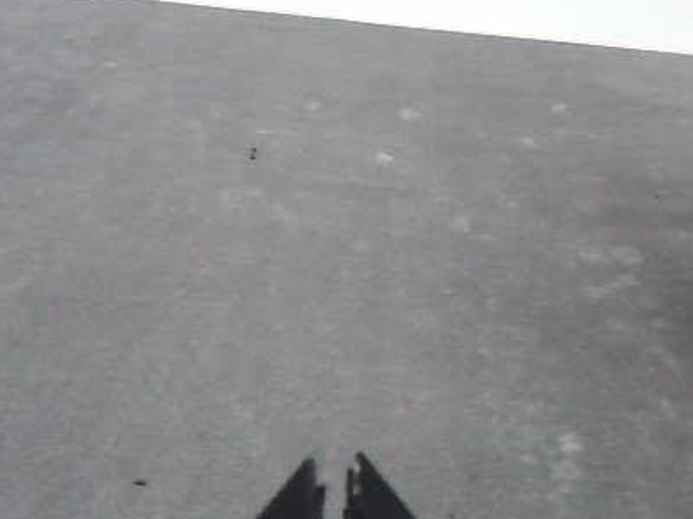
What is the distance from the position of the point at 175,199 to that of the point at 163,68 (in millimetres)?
196

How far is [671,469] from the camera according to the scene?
282 mm

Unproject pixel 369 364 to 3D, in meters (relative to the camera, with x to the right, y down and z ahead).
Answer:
(0.009, 0.042, 0.314)

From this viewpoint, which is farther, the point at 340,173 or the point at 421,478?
the point at 340,173

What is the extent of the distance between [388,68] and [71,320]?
0.373 m

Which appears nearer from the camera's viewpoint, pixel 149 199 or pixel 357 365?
pixel 357 365

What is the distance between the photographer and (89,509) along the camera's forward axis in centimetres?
24.1

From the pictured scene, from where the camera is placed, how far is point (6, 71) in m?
0.534

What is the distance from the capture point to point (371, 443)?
27.7 cm

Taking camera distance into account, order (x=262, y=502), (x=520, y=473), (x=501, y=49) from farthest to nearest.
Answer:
(x=501, y=49)
(x=520, y=473)
(x=262, y=502)

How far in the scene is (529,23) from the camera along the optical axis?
0.702 metres

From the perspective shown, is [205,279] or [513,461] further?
[205,279]

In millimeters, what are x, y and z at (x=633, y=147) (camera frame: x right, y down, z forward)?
(189, -73, 528)

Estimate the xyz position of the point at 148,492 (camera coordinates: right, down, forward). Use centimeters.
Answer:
(-6.4, 7.5, 24.9)

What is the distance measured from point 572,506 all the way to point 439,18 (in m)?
0.528

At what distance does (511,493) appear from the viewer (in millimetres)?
264

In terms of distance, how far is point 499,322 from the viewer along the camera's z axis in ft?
1.140

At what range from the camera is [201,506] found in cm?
24.6

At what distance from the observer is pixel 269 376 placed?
0.302 meters

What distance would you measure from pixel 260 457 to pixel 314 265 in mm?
124

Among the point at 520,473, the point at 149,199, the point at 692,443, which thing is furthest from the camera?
the point at 149,199

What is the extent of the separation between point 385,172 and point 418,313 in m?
0.139

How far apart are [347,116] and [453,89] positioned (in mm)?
105
